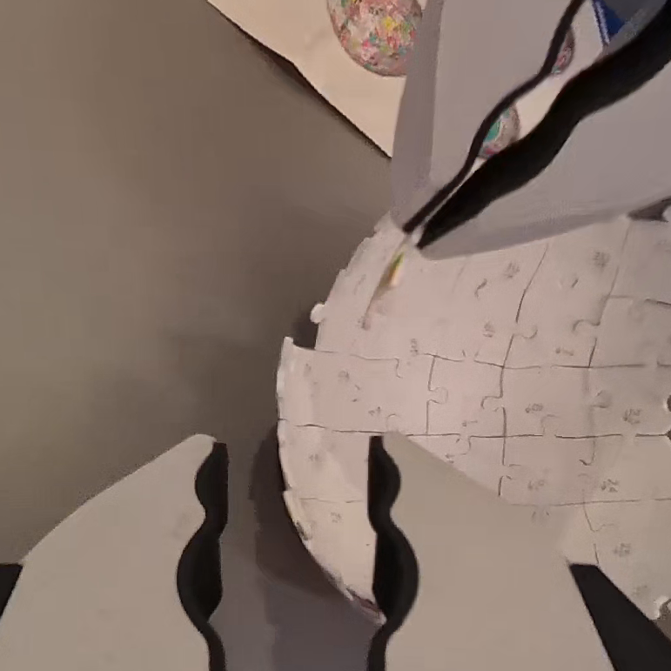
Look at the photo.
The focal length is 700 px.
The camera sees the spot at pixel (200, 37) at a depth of 11.1 inches.
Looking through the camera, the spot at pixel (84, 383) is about 8.6 inches away.
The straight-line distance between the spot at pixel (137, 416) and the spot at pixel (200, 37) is 5.6 inches.
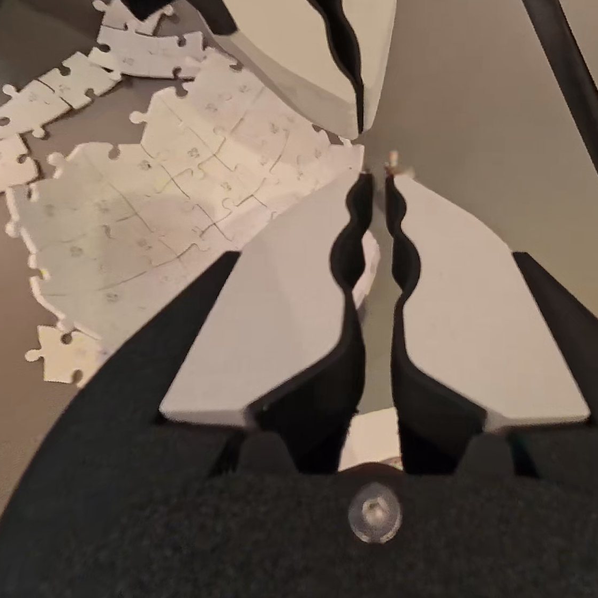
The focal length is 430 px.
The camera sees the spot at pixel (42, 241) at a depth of 7.1 inches.
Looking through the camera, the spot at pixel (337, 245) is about 3.7 inches away.
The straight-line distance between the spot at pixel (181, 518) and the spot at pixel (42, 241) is 6.0 inches.
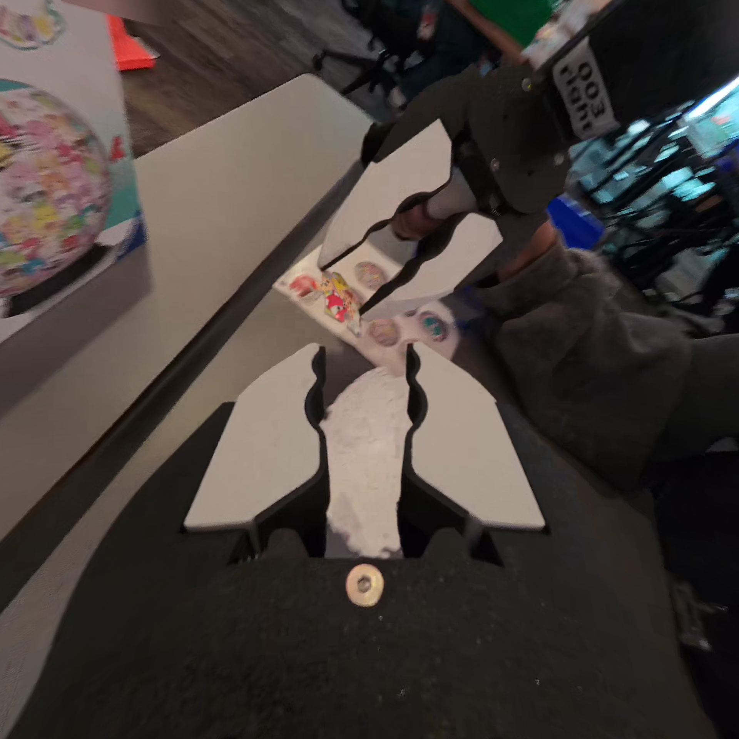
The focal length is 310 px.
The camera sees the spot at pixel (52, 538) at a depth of 7.1 inches.
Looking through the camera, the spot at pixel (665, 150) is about 104.9 inches away.
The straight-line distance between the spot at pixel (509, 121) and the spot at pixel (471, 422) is 6.6 inches.
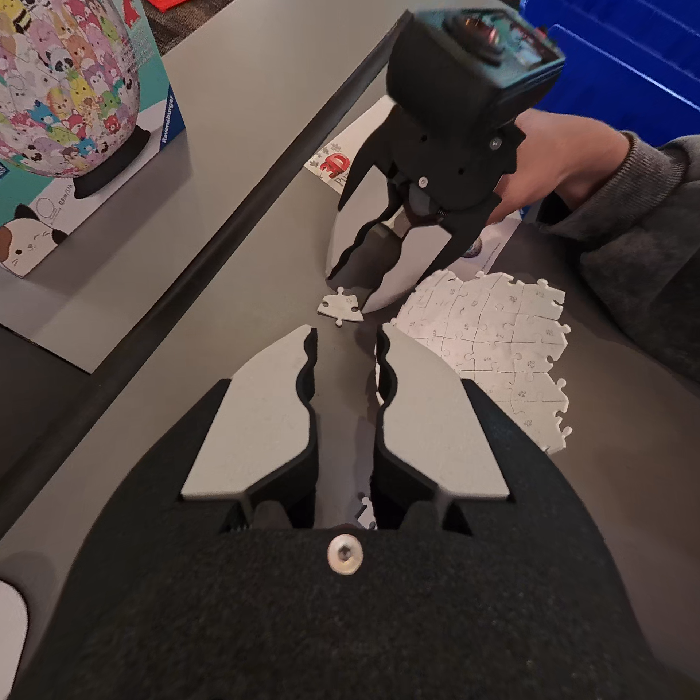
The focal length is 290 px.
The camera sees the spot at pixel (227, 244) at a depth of 10.1 inches.
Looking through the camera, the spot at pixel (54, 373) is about 8.2 inches away.
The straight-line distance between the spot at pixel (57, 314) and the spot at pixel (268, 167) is 8.4 inches.
